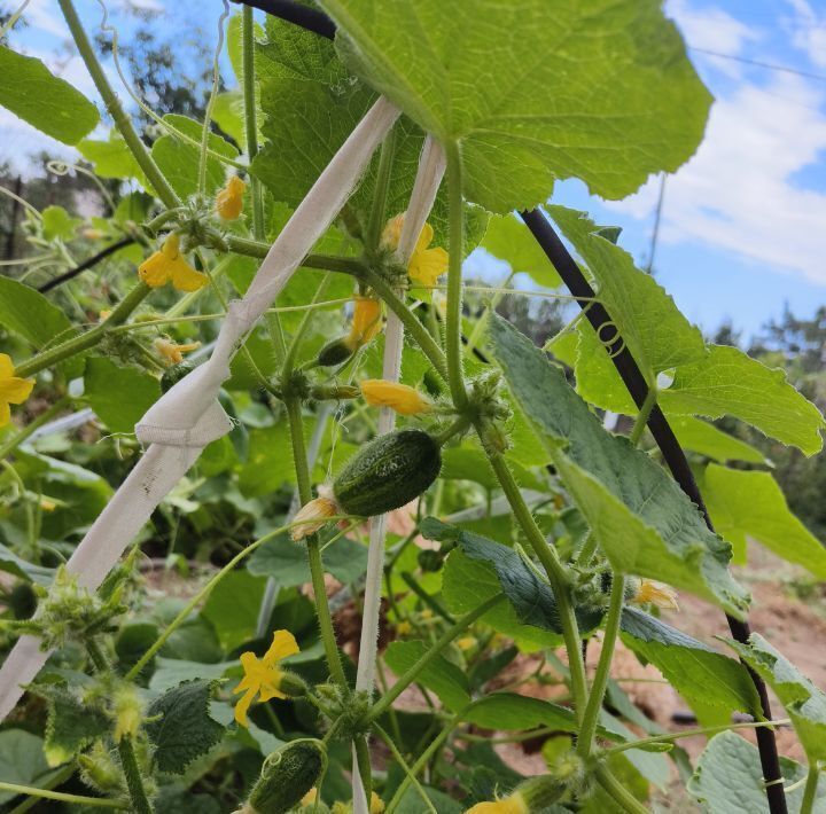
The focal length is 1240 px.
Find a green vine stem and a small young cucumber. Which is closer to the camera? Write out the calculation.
Green vine stem: at (312, 541), depth ≈ 58.9 cm
Small young cucumber: at (388, 472), depth ≈ 51.2 cm
Depths: 51.2 < 58.9
Closer: small young cucumber
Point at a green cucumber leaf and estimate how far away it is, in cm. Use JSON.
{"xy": [617, 483], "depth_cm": 51.1}
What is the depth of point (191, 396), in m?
0.509
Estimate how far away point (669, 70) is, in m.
0.430
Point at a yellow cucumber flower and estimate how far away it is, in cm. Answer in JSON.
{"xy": [263, 673], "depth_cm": 57.8}
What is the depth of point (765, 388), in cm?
58.0
